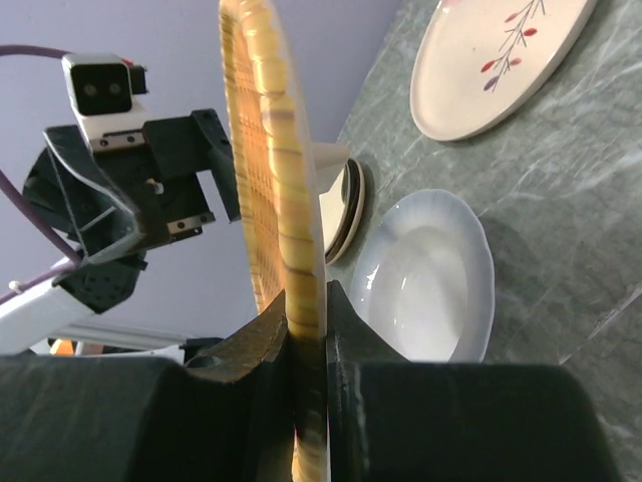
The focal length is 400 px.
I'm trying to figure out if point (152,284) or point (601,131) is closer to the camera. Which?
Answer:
point (601,131)
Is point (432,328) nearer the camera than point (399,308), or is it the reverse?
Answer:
point (432,328)
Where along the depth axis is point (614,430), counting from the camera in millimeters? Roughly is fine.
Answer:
185
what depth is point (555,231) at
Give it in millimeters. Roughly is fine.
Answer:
241
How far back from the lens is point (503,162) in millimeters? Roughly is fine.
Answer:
296
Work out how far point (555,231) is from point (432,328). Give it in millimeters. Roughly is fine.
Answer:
116
